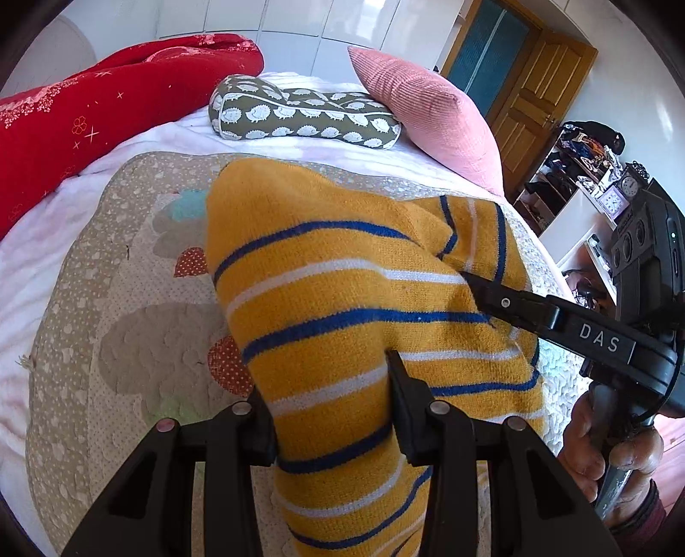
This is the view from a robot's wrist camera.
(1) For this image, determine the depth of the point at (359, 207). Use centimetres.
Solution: 12.8 cm.
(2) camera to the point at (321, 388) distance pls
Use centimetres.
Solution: 7.6 cm.
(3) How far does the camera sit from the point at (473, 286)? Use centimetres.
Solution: 13.8 cm.
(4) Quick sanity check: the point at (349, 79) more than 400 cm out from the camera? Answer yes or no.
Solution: No.
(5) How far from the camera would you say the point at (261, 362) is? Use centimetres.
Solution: 8.0 cm.
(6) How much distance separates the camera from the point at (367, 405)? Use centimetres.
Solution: 7.8 cm.
